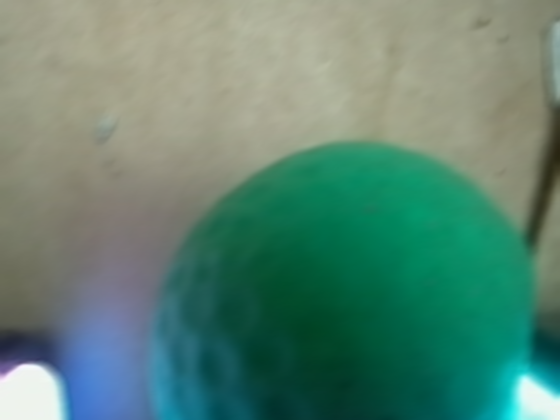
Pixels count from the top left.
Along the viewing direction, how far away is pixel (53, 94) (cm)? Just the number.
5.9

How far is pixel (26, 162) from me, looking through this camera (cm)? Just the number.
5.9

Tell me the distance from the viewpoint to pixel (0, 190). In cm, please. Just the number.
5.8

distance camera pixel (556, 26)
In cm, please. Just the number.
6.8

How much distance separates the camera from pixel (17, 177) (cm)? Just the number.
5.9

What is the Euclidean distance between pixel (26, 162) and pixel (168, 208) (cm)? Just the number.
1.9

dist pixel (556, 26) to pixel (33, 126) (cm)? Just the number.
7.1

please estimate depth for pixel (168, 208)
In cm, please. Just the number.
6.2

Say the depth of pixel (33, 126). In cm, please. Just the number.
5.9

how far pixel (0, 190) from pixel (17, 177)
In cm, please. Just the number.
0.3

